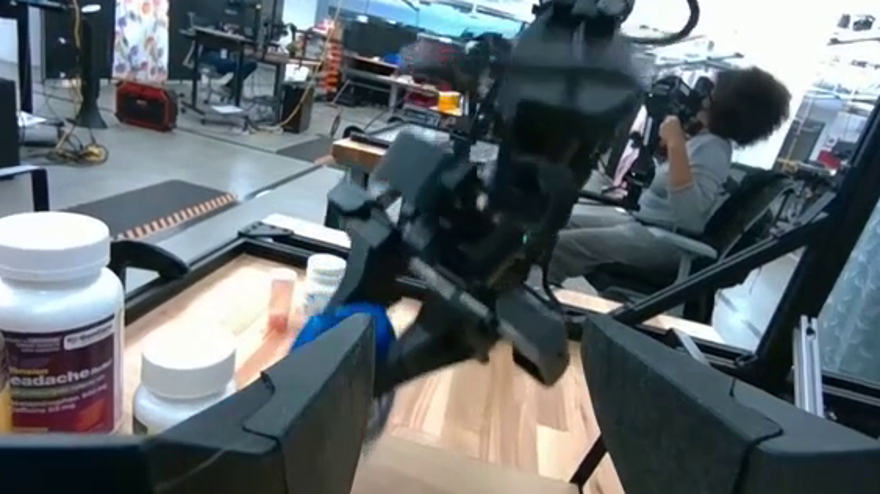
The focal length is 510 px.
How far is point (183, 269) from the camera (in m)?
0.56
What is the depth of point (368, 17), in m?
4.70
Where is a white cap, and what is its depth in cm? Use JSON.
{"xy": [44, 246], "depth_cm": 24.2}
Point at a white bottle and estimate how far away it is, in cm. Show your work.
Position in the image: (186, 361)
Endpoints: (141, 381), (233, 381)
Span in pixels = 233 - 141 = 92 px
Physical span ≈ 4.2 cm
Depth = focal length × physical span / span in pixels = 510 × 4.2 / 92 = 23.3 cm
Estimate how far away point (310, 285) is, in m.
0.51
